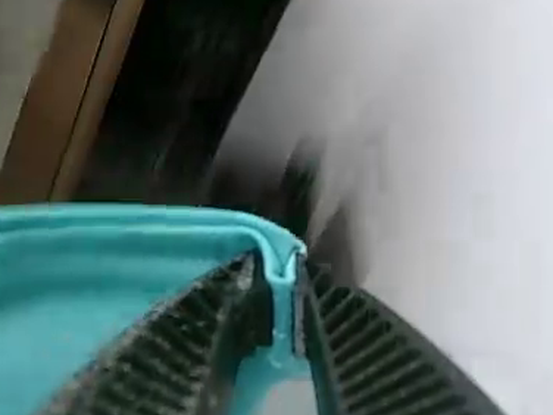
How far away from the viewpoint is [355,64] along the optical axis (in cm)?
129.4

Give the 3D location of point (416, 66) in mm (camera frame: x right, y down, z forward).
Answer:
(228, -228, 1060)

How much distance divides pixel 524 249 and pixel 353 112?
0.576 metres

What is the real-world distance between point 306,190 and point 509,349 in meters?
0.728

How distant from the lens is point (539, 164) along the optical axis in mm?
753

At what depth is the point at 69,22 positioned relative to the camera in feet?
2.760

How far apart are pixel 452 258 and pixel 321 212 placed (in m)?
0.464

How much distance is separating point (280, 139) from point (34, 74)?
2.489ft

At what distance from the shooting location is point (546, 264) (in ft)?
2.316

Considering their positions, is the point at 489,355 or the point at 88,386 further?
the point at 489,355

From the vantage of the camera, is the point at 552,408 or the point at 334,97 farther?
the point at 334,97

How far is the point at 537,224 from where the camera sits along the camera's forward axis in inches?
28.88

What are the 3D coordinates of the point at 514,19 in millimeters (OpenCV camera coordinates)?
(308, -243, 839)

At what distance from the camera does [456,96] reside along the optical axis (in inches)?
36.92

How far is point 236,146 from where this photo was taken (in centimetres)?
158.5

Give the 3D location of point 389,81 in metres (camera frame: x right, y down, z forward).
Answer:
(0.197, -0.220, 1.149)

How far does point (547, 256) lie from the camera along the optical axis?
2.316ft

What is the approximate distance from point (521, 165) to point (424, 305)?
9.28 inches

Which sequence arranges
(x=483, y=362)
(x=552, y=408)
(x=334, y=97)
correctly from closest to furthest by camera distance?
(x=552, y=408), (x=483, y=362), (x=334, y=97)

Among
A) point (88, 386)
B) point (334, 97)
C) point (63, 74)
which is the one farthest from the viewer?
point (334, 97)

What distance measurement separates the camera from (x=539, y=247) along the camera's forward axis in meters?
0.723

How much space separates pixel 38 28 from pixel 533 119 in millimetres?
592

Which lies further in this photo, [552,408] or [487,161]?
[487,161]
